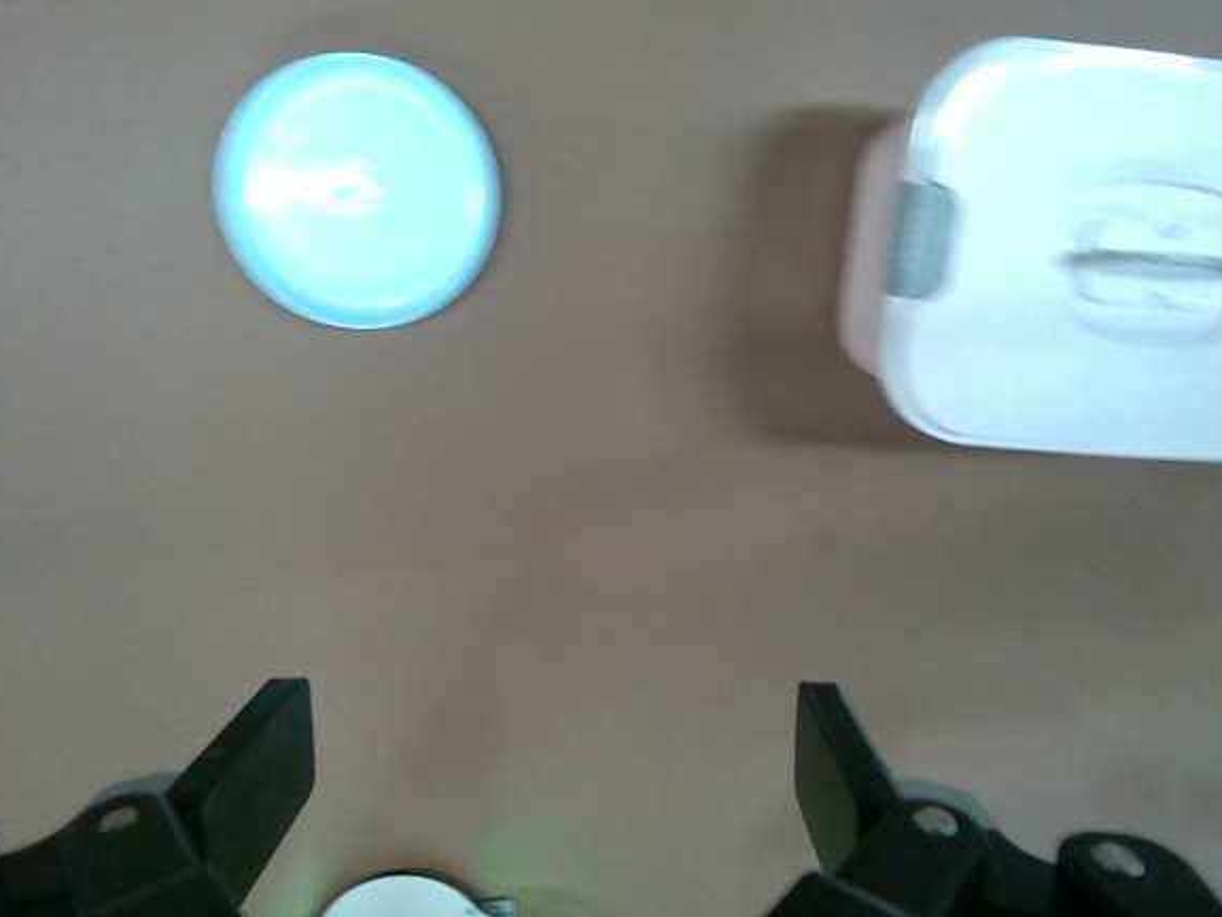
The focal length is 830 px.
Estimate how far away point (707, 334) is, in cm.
62.5
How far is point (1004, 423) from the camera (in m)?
0.503
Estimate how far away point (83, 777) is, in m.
0.648
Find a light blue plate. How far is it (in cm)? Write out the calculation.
Pixel: (355, 183)
Opposite edges: (215, 191), (499, 191)
Span in the image = 499 - 215 = 284 px
Real span ~ 19.1 cm
Depth = focal length * real span / span in the image = 830 * 19.1 / 284 = 55.8 cm
